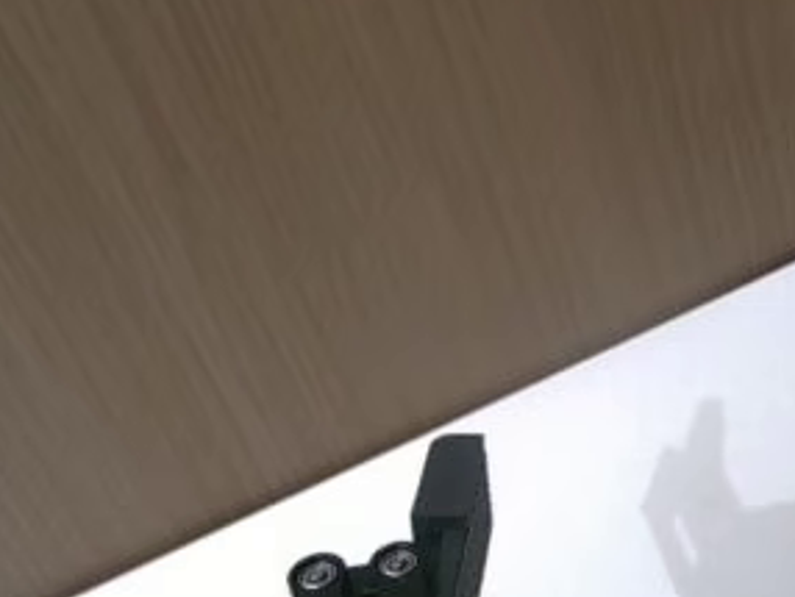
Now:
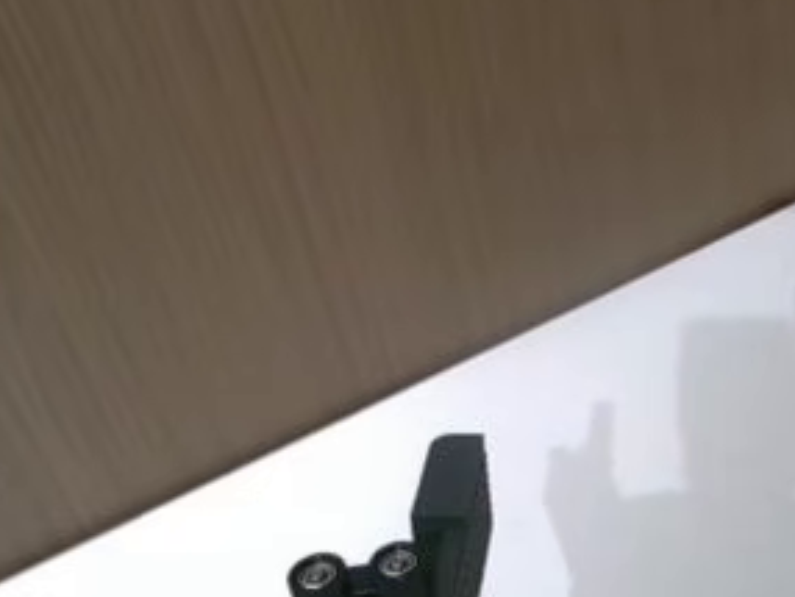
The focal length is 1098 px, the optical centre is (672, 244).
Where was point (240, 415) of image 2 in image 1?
[427, 374]
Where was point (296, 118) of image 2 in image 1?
[475, 57]
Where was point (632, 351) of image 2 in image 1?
out of view
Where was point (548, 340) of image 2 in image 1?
[750, 300]
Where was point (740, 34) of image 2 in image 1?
out of view
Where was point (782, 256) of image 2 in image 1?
out of view
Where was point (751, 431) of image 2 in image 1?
out of view
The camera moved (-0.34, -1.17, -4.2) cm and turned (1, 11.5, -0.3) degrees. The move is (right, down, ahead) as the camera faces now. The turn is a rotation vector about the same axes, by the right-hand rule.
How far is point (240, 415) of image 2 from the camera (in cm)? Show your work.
In image 1: (427, 374)
Lens distortion: small
Without the rotation = (427, 374) rotated by (-1, -11.5, 0.3) degrees = (180, 401)
Shift in x = 180 - 240 = -60 px
Pixels from centre = 180 - 672 = -492 px
Depth = (focal length · move right - pixels from centre · move ahead) / shift = (1098 · (-0.34) - (-492) · (-4.2)) / (-60) = (-373.32 - 2066.4) / (-60) = -2439.72 / (-60) = 40.7 cm
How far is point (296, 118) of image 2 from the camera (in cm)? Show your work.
In image 1: (475, 57)
Lens distortion: small
Without the rotation = (475, 57) rotated by (-1, -11.5, 0.3) degrees = (238, 65)
Shift in x = 238 - 296 = -58 px
Pixels from centre = 238 - 672 = -434 px
Depth = (focal length · move right - pixels from centre · move ahead) / shift = (1098 · (-0.34) - (-434) · (-4.2)) / (-58) = (-373.32 - 1822.8) / (-58) = -2196.12 / (-58) = 37.9 cm
